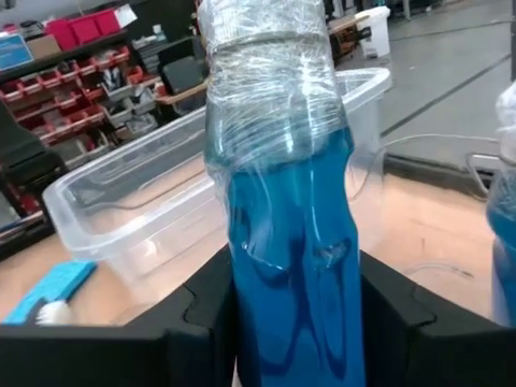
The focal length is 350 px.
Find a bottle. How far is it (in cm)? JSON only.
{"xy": [277, 133], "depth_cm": 8.2}
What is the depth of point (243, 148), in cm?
8.3
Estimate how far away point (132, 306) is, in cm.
36.5
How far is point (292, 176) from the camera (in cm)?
7.9
